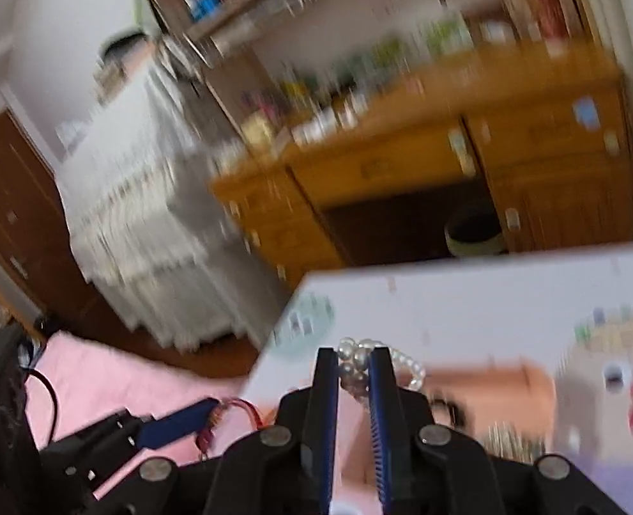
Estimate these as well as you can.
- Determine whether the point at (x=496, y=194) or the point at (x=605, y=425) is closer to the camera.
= point at (x=605, y=425)
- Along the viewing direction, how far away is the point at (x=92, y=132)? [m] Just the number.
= 1.62
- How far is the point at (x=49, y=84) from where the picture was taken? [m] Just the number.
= 2.10
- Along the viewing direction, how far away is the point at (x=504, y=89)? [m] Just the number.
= 0.66
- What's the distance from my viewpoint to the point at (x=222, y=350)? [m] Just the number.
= 1.78
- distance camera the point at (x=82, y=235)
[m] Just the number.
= 1.98
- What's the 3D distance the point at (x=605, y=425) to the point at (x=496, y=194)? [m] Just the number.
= 0.66
